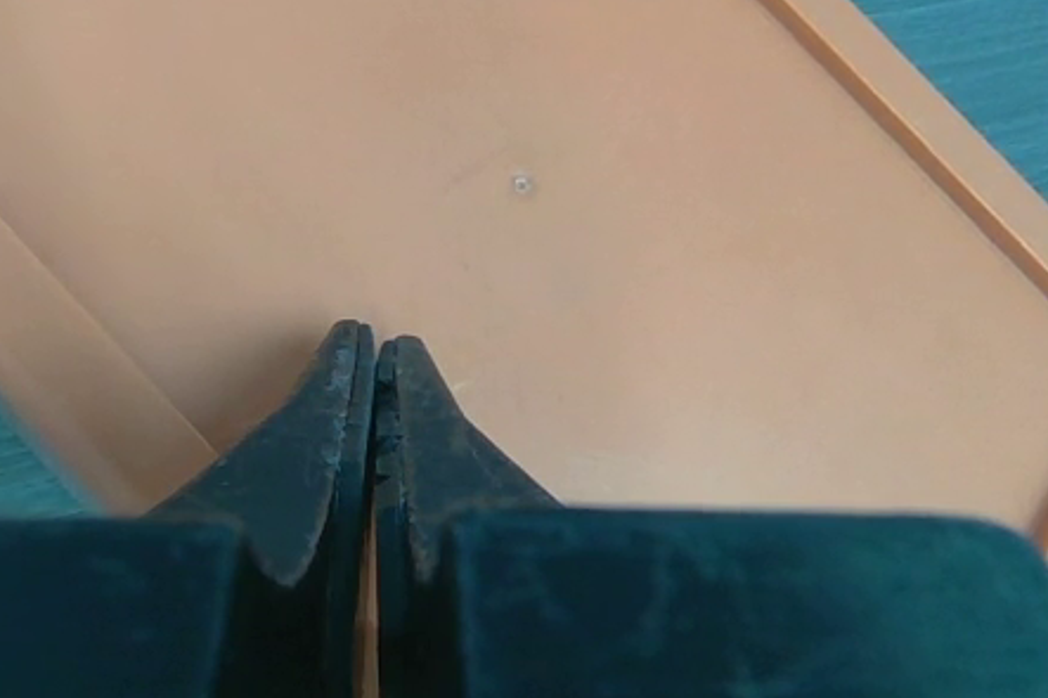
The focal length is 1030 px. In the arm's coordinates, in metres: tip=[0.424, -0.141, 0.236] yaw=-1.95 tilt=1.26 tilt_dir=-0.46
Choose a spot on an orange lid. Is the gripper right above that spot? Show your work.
Orange lid: pixel (244, 13)
Going straight down, the gripper lands at: (357, 361)
Gap right in the picture ≈ -0.020 m
Gap up in the picture ≈ 0.056 m
Picture right, in the arm's axes = (cos(yaw), sin(yaw)) = (cos(-1.95), sin(-1.95)) = (-0.370, -0.929)
Picture up, in the arm's axes = (-sin(yaw), cos(yaw)) = (0.929, -0.370)
Move = gap right × picture right + gap up × picture up = -0.020 × (-0.370, -0.929) + 0.056 × (0.929, -0.370) = (0.059, -0.002) m
New position = tip + move = (0.424, -0.141) + (0.059, -0.002) = (0.483, -0.143) m
Length of the move = √(0.059² + (-0.002)²) = 0.059 m
Lined up (within 0.02 m)? 0.059 ≥ 0.02, so no
